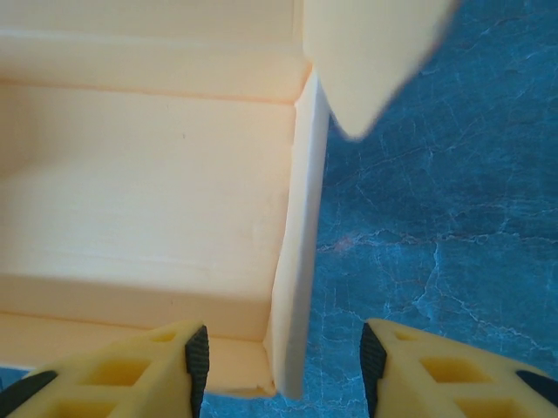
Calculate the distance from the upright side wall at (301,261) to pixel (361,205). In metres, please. 0.16
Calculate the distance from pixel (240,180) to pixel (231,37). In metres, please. 0.05
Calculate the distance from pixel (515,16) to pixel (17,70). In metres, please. 0.29
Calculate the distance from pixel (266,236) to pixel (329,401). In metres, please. 0.13
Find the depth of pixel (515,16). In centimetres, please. 23
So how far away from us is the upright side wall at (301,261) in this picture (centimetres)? 10
